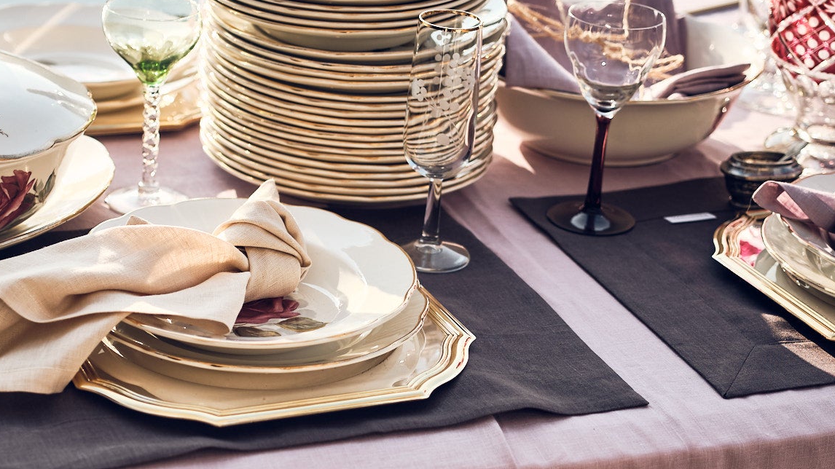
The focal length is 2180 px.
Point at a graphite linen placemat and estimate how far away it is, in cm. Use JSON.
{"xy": [134, 440], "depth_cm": 135.4}
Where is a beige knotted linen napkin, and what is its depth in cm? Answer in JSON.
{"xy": [70, 305], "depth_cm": 140.9}
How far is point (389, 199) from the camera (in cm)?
168.3
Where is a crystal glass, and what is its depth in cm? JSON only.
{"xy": [441, 121], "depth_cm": 158.4}
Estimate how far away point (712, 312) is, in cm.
156.6
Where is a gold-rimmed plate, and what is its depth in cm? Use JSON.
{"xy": [312, 400], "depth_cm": 139.5}
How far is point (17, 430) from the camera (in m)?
1.354
